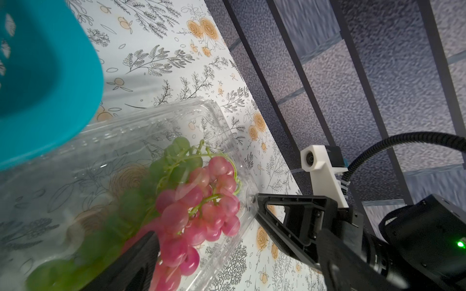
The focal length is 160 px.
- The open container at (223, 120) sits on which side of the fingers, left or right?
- Left.
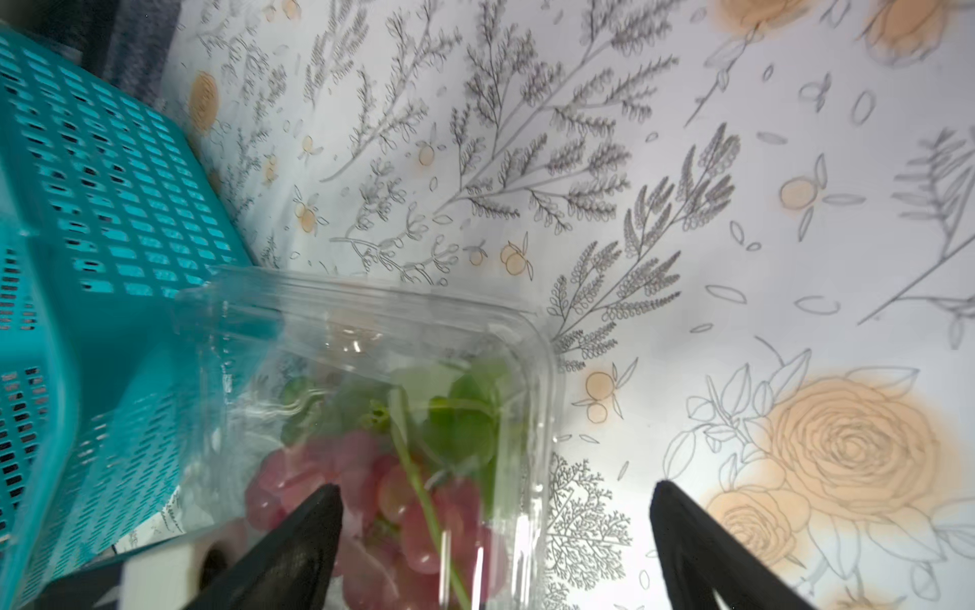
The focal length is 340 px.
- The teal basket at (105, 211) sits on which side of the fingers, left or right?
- Left.
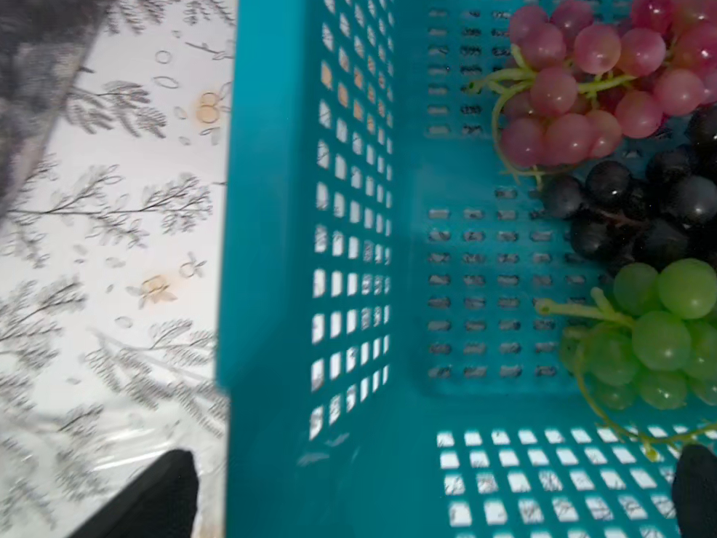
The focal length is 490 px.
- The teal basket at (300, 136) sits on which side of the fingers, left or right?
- Left.
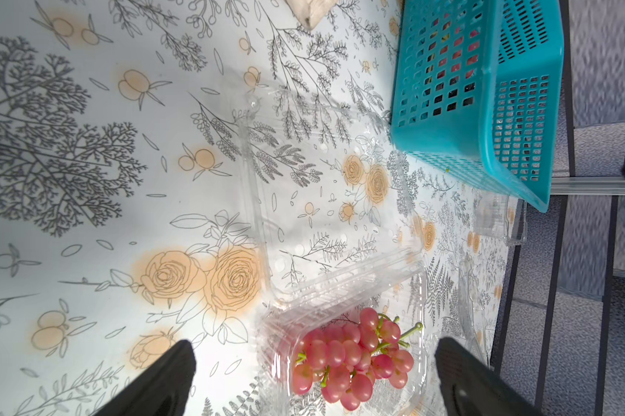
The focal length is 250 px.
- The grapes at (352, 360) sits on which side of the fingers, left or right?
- Right.
